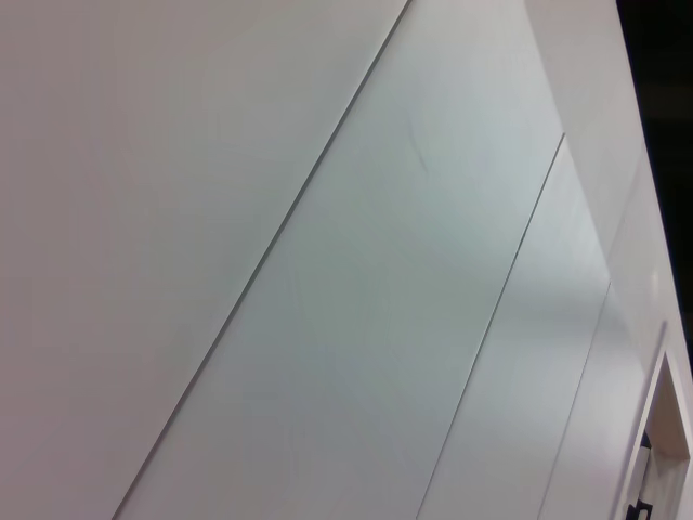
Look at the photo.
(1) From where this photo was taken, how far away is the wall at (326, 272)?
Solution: Close to 55.5 cm.
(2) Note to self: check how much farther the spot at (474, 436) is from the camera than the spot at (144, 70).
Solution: The spot at (474, 436) sits 41.7 cm further back.
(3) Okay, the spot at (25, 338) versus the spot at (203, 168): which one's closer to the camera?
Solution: The spot at (25, 338) is nearer.
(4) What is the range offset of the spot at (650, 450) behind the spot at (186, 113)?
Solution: 183.3 cm.
